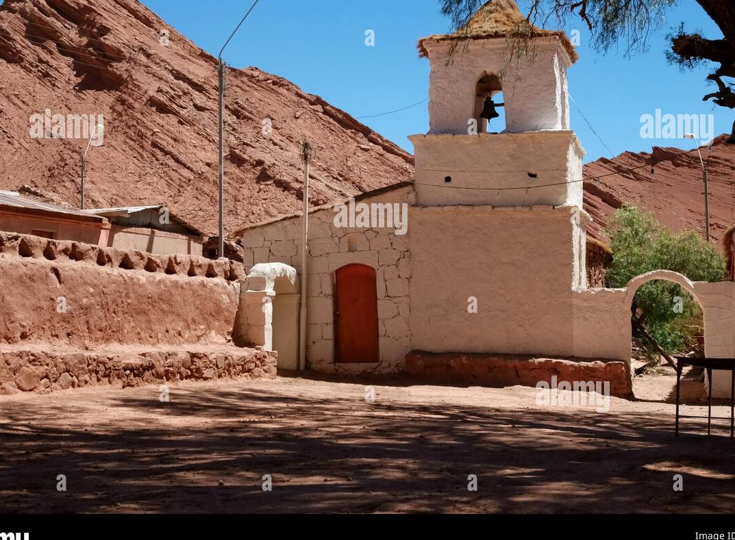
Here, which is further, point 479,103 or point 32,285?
point 479,103

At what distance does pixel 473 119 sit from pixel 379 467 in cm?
1294

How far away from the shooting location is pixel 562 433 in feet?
27.9

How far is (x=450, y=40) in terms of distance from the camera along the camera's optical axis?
655 inches

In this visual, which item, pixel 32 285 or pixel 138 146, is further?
pixel 138 146

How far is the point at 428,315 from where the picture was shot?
17949mm

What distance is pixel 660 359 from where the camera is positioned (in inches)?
938

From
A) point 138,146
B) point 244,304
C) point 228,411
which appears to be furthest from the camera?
point 138,146

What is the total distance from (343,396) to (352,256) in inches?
233

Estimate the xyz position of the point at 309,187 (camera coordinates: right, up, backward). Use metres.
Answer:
(-3.54, 5.11, -50.49)

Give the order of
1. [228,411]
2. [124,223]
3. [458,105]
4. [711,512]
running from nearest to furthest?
[711,512], [228,411], [458,105], [124,223]

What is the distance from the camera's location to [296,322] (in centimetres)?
1848

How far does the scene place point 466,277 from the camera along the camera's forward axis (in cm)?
1766

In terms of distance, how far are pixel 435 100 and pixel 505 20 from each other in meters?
2.26

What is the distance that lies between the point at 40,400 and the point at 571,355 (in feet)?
36.4

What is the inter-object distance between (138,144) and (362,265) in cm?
3355

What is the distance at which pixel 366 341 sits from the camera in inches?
727

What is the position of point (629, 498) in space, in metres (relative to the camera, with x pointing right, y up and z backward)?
(1.47, -1.28, -4.63)

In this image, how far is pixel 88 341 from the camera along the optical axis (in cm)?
1050

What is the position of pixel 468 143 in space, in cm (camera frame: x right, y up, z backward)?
(220, 275, -1774)

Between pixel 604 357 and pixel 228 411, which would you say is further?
pixel 604 357

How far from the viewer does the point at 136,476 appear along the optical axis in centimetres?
534
